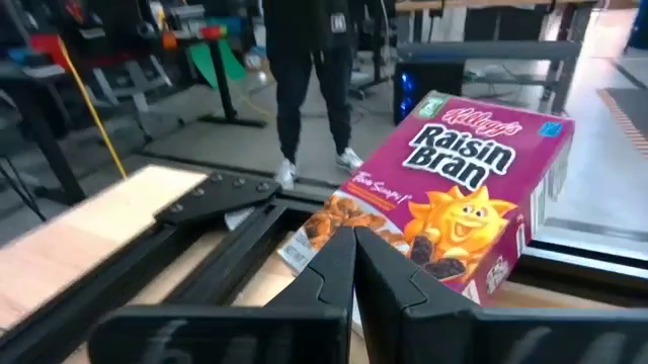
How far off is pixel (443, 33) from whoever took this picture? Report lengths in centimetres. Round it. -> about 259 centimetres
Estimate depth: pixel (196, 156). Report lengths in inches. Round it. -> about 93 inches
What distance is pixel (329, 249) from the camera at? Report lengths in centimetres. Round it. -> about 8 centimetres
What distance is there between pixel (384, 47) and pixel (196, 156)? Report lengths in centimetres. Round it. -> about 202 centimetres
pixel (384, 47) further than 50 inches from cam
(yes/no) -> yes
